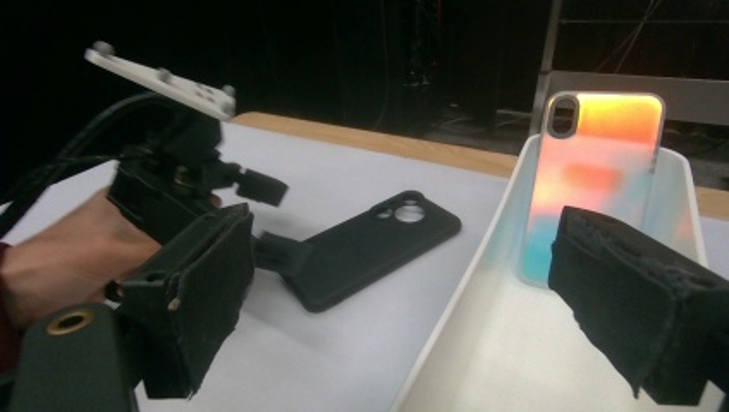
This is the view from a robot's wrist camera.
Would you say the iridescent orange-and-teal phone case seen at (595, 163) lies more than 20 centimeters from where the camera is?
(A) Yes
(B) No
A

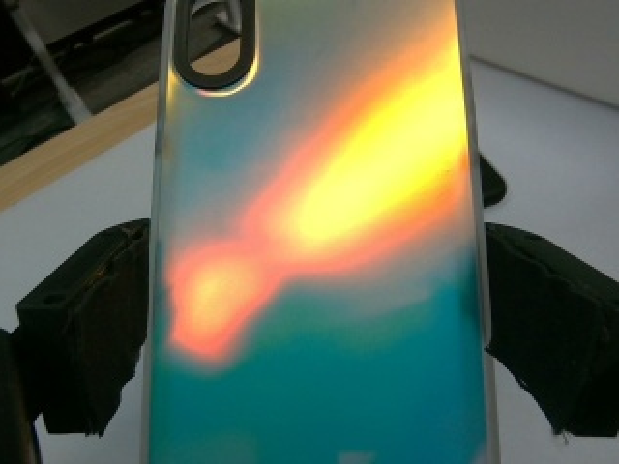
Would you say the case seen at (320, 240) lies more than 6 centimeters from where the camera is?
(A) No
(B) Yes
B

